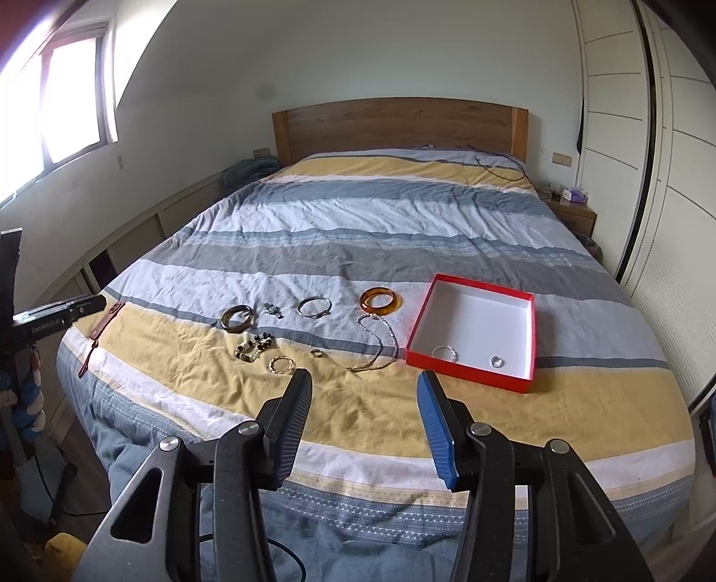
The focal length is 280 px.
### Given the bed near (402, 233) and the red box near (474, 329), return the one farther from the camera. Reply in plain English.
Between the bed near (402, 233) and the red box near (474, 329), the more distant from the lens is the bed.

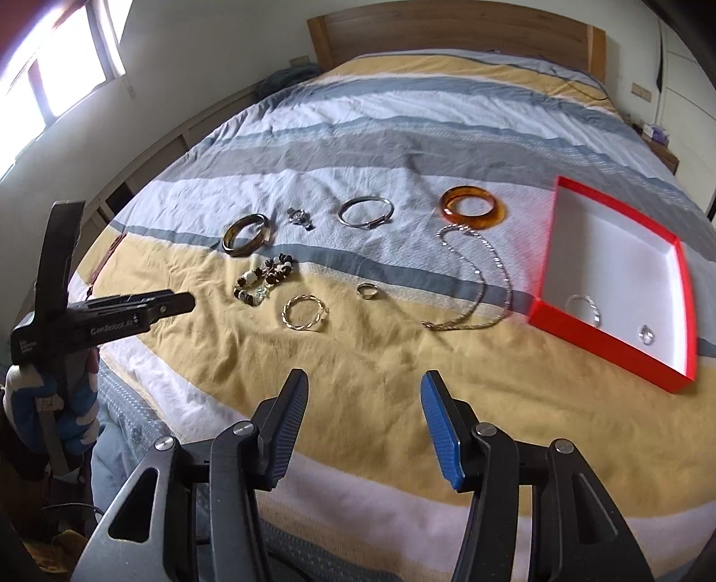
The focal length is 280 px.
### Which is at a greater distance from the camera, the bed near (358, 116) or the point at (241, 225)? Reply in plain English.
Looking at the bed near (358, 116) and the point at (241, 225), the one further back is the bed near (358, 116).

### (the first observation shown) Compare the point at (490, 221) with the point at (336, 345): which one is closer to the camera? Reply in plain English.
The point at (490, 221) and the point at (336, 345) differ in depth, and the closer of them is the point at (336, 345).

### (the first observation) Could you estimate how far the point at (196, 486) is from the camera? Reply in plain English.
The point at (196, 486) sits 0.058 m from the camera.

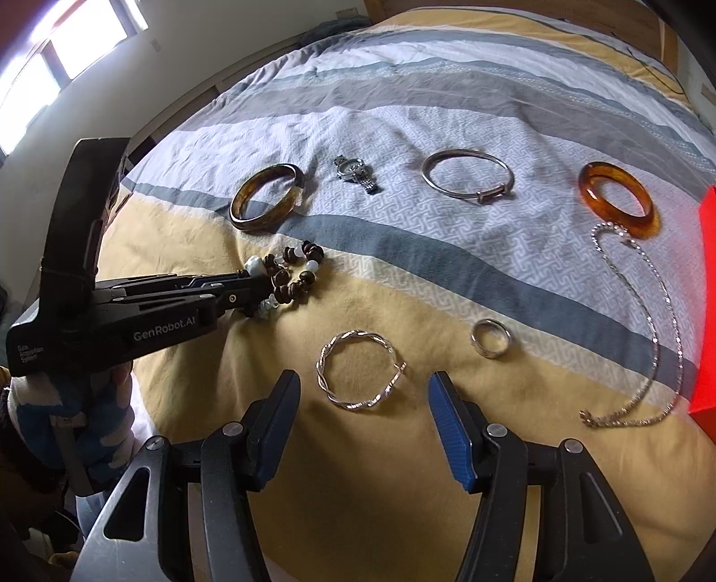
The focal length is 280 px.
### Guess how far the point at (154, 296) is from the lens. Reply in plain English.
From where the picture was taken, the point at (154, 296) is about 0.102 m away.

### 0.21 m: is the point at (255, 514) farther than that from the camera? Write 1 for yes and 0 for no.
0

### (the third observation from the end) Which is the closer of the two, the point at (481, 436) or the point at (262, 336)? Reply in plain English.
Of the point at (481, 436) and the point at (262, 336), the lower depth value goes to the point at (481, 436).

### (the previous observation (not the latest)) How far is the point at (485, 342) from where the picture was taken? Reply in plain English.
Looking through the camera, the point at (485, 342) is about 0.209 m away.

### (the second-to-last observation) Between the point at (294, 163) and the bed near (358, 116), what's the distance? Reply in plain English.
The bed near (358, 116) lies at a distance from the point at (294, 163) of about 0.251 m.

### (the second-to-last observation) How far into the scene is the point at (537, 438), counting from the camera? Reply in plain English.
By my estimate, the point at (537, 438) is 0.155 m from the camera.

